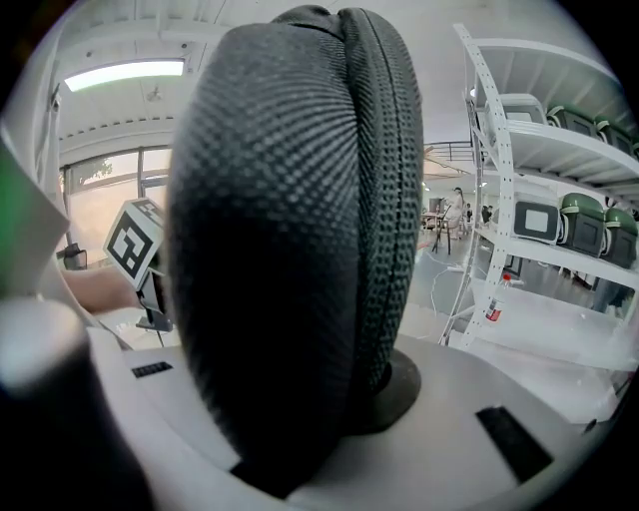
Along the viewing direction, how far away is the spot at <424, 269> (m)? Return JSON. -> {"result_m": 1.874}
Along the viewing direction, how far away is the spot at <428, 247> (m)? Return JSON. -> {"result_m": 2.939}
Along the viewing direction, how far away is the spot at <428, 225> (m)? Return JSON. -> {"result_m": 3.246}
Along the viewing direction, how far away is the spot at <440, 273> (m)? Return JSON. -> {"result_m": 1.705}
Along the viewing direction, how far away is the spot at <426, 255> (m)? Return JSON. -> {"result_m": 2.482}
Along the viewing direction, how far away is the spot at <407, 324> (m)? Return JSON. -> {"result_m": 1.205}
